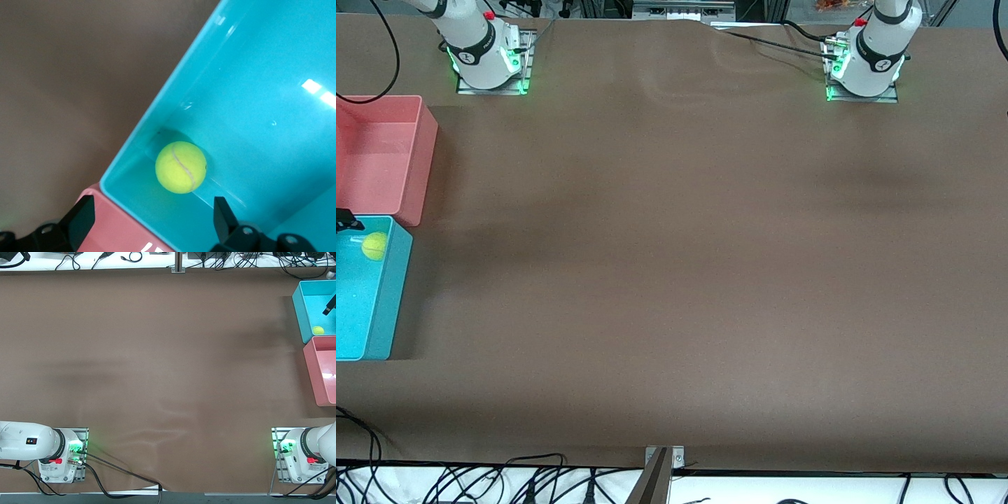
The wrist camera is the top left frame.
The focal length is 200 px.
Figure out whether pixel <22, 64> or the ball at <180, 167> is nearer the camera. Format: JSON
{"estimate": "ball at <180, 167>"}
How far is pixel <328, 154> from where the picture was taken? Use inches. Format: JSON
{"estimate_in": 10.0}
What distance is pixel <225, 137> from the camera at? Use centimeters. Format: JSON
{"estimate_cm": 28.3}
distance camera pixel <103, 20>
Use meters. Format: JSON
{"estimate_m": 0.274}
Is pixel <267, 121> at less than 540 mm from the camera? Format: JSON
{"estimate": true}
